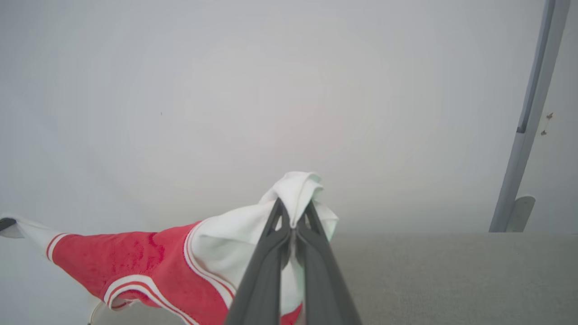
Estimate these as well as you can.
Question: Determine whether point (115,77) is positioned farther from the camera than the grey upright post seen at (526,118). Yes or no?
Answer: yes

